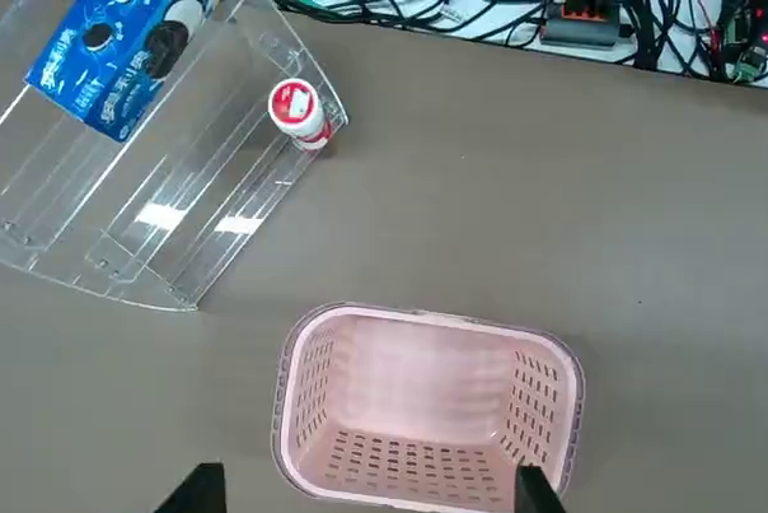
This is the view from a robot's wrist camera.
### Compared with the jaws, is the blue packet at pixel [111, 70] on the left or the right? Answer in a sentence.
That's left.

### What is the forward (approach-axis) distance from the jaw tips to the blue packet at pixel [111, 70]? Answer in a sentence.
It's 9.8 inches.

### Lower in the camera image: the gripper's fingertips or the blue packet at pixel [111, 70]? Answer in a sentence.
The gripper's fingertips are lower in the camera image.

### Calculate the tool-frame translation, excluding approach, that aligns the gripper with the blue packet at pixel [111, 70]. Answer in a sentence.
You'd move 8.6 inches to the left and 8.2 inches up.

